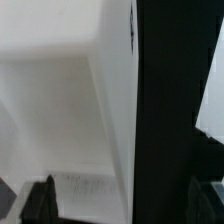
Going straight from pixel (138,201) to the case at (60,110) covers 8.1 cm.
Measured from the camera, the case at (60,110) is 11.4 cm away.
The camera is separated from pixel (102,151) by 13.5 cm.
